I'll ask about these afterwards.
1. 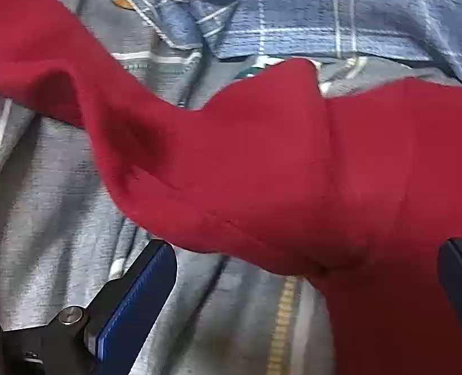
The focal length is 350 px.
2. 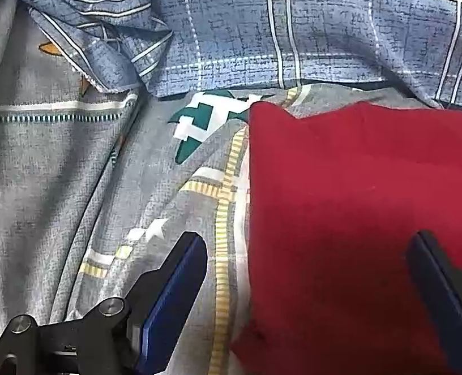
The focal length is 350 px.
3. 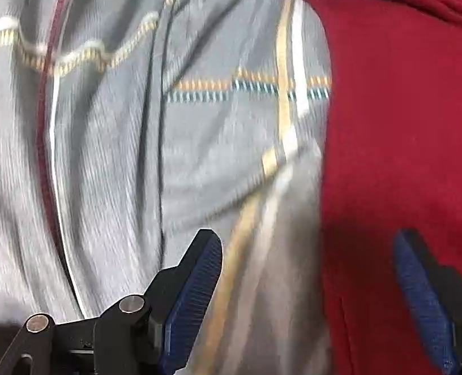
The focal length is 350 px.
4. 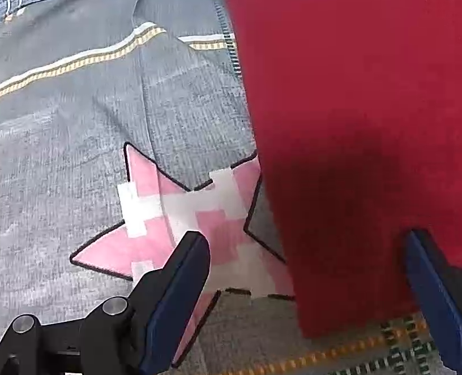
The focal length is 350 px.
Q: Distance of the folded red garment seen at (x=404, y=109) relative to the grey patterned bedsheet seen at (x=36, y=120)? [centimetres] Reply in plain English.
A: Looks like 20.1 cm.
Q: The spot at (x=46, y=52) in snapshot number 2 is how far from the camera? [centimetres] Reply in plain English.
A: The spot at (x=46, y=52) in snapshot number 2 sits about 24.3 cm away.
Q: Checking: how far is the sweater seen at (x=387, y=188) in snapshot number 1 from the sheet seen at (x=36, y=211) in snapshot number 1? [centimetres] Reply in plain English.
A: Roughly 20.3 cm in a straight line.
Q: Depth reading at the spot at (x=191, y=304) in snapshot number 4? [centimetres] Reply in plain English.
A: About 10.1 cm.
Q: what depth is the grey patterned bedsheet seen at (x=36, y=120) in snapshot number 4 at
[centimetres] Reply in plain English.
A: Its depth is about 18.8 cm.
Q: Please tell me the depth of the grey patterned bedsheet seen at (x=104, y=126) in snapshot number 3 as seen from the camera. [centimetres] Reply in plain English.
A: 18.6 cm or so.
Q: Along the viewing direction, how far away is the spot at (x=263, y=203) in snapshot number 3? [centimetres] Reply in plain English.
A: 16.1 cm, roughly.
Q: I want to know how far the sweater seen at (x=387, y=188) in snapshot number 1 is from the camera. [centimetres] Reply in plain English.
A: It's about 18.4 cm away.
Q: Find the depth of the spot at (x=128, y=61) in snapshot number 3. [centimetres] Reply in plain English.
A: 20.5 cm.
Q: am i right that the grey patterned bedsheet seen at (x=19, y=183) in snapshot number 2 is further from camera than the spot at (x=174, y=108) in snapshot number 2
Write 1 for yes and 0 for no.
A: 0
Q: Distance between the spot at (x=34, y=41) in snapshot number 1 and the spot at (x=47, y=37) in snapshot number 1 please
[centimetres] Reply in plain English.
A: The distance is about 1.0 cm.
